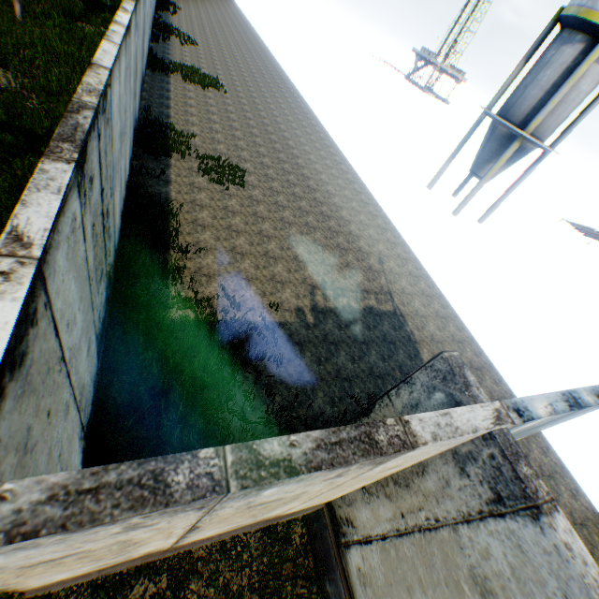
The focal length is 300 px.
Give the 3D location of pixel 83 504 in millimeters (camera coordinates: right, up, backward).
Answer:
(-867, -825, -1203)

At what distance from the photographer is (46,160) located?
2398 millimetres

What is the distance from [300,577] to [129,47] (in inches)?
395

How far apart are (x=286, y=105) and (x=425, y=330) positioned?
737 inches

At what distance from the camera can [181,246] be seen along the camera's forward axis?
7305 millimetres

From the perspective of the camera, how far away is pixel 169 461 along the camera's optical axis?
141 cm

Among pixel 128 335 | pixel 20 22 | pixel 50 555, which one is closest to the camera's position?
pixel 50 555

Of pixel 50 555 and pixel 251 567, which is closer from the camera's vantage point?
pixel 50 555

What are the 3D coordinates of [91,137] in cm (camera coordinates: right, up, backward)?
(-212, 165, -305)

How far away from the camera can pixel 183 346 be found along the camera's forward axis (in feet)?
18.9

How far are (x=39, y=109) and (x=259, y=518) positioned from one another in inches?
454

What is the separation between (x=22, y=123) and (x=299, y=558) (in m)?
12.0

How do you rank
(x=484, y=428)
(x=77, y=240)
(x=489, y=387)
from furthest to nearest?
(x=489, y=387) > (x=77, y=240) > (x=484, y=428)

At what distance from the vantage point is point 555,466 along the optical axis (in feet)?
25.9

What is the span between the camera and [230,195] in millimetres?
10320

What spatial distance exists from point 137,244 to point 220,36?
2984 cm

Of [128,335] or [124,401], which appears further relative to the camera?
[128,335]

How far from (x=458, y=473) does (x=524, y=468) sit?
0.53 meters

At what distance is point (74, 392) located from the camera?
305 centimetres

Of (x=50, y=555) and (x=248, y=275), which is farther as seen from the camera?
(x=248, y=275)

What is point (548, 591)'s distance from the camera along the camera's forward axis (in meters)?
2.00

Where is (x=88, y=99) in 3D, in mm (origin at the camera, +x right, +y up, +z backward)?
(-2303, 2180, -3268)

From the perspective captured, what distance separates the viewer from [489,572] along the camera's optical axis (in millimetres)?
2332
